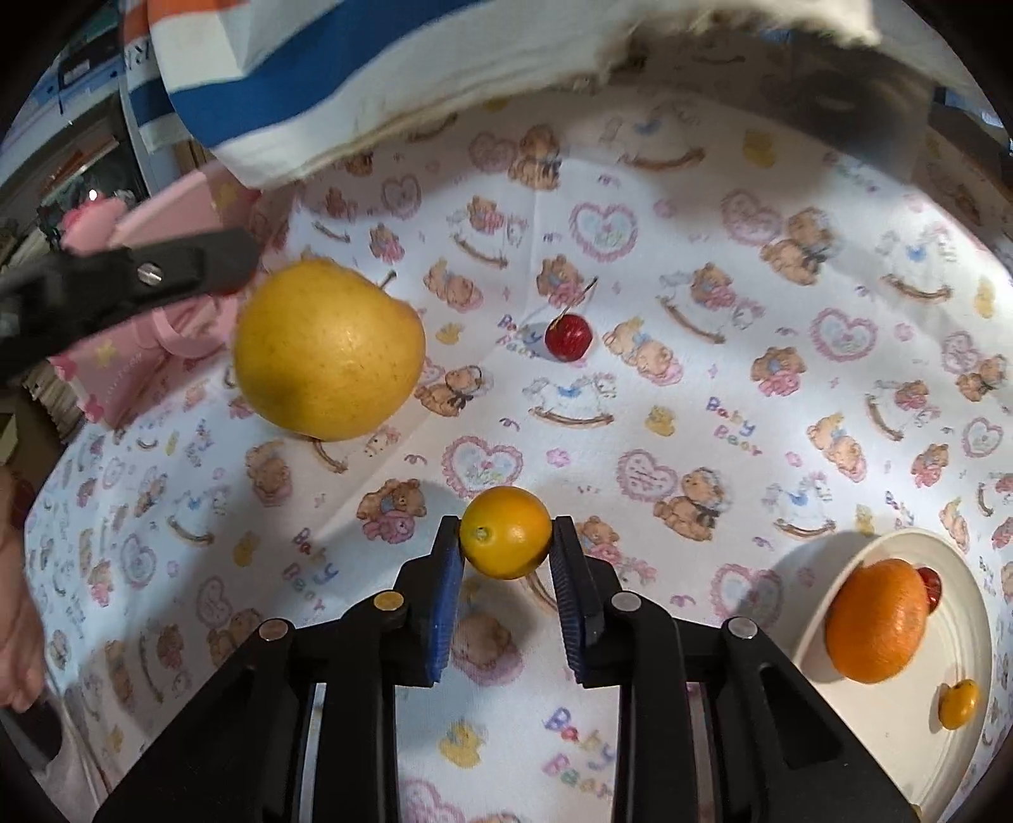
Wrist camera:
How far is the pear @ (328, 352) away from the small yellow fruit @ (504, 535)? Round it. 9 cm
What width must the gripper clear to close on the small yellow fruit @ (504, 535)? Round it. 3 cm
How about the cherry @ (568, 335), does it exceed 1 cm across? yep
